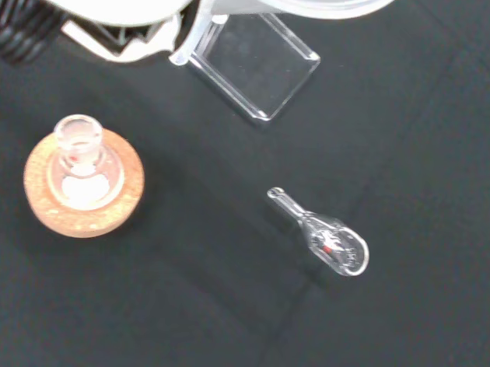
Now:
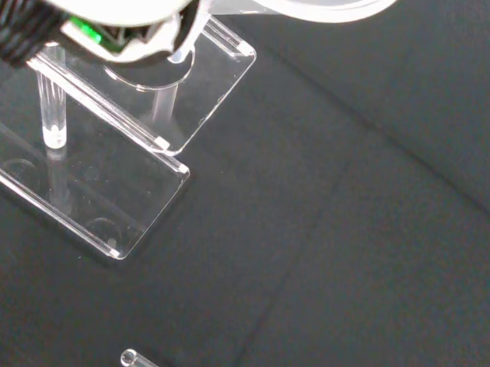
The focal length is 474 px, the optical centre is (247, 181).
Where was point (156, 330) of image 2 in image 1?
[293, 179]
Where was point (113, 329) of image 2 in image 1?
[261, 172]
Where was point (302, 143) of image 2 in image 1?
[408, 49]
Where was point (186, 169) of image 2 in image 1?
[316, 58]
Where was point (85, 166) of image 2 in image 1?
[238, 42]
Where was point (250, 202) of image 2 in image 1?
[365, 92]
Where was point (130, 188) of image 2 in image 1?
[272, 66]
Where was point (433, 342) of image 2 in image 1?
out of view
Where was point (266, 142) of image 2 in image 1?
[379, 44]
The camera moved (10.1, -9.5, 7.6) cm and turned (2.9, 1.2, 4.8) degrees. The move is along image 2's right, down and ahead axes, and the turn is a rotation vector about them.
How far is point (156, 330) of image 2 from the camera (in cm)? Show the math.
In image 1: (293, 179)
Lens distortion: small
Corrected for the turn = (293, 179) rotated by (-2.9, -1.2, -4.8) degrees = (284, 200)
Disparity in y = 200 - 330 = -130 px
Pixels from centre = 200 - 181 = 19 px
Depth = (focal length × move down - pixels from centre × move ahead) / disparity = (474 × (-9.5) - 19 × 7.6) / (-130) = (-4503 - 144.4) / (-130) = -4647.4 / (-130) = 35.7 cm
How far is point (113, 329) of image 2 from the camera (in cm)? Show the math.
In image 1: (261, 172)
Lens distortion: small
Corrected for the turn = (261, 172) rotated by (-2.9, -1.2, -4.8) degrees = (251, 195)
Disparity in x = 251 - 113 = 138 px
Pixels from centre = 251 - 247 = 4 px
Depth = (focal length × move right - pixels from centre × move ahead) / disparity = (474 × 10.1 - 4 × 7.6) / 138 = (4787.4 - 30.4) / 138 = 4757 / 138 = 34.5 cm
